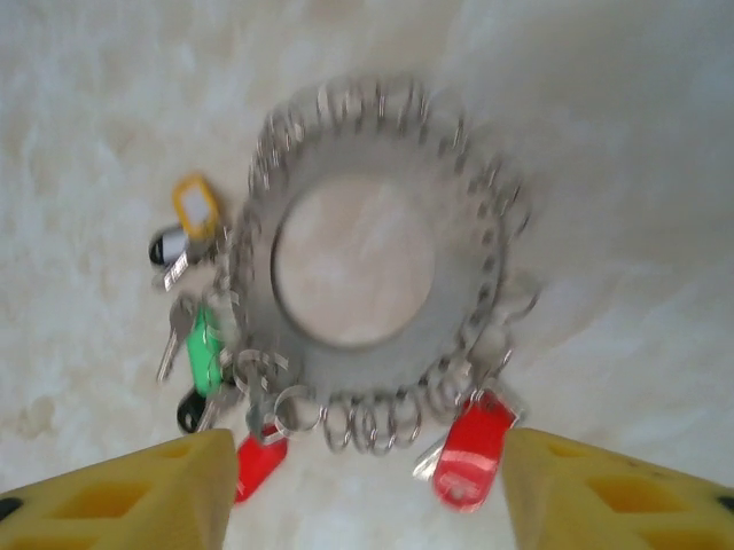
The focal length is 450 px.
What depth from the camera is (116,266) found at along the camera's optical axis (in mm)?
284

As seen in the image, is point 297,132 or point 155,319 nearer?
point 297,132

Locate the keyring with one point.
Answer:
[356,275]

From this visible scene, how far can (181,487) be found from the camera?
7.0cm

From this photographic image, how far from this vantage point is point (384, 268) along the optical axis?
207 millimetres

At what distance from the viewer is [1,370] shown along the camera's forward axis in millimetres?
325

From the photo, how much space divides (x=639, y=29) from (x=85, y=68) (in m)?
0.343

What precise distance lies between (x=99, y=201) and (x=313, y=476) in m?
0.228

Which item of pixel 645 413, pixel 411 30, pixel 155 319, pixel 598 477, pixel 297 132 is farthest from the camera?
pixel 155 319

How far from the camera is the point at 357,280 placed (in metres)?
0.213

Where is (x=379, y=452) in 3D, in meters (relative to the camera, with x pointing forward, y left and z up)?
(0.200, -0.005, -0.077)

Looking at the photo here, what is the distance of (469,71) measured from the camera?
0.200 meters

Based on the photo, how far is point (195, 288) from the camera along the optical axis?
25.4 centimetres

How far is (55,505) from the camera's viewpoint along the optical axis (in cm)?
6.4

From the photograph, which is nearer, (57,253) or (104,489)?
(104,489)

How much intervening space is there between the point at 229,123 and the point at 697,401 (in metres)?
0.254

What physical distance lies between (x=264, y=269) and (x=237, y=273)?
1.7 cm

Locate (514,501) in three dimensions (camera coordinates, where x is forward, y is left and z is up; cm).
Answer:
(8.7, -2.9, -4.3)
